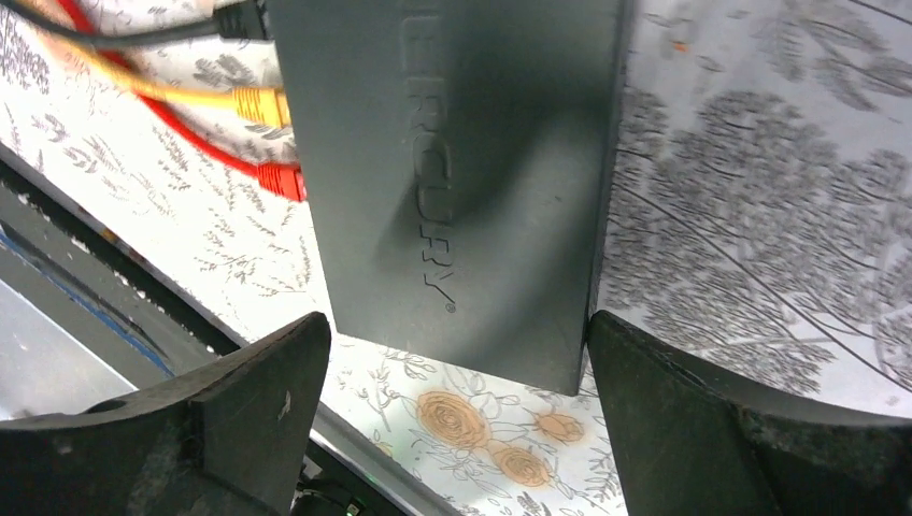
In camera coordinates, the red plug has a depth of 7 inches.
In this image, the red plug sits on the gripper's left.
